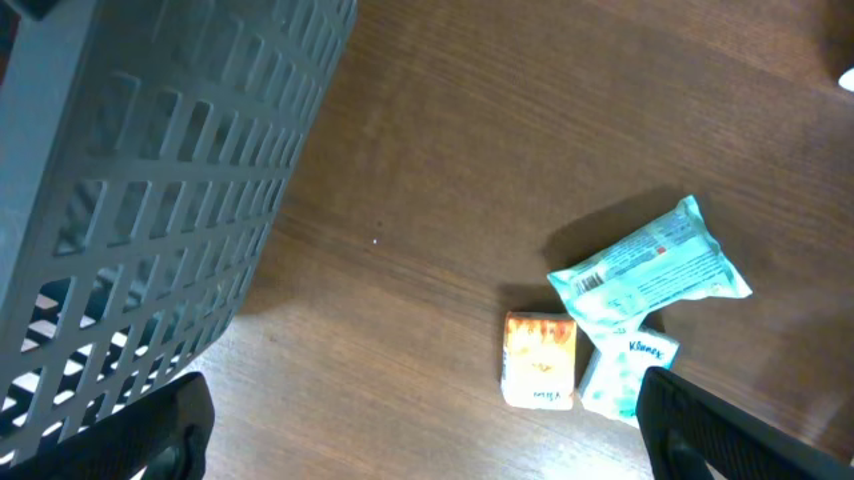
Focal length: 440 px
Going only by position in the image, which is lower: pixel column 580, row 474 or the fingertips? pixel column 580, row 474
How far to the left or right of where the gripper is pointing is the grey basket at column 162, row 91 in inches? left: 3.9
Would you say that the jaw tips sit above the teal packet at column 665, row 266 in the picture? no
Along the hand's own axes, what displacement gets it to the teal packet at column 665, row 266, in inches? right: 6.9, down: 3.4 and forward: 8.2
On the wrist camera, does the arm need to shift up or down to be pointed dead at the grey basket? up
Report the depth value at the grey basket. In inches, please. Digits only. 6.3
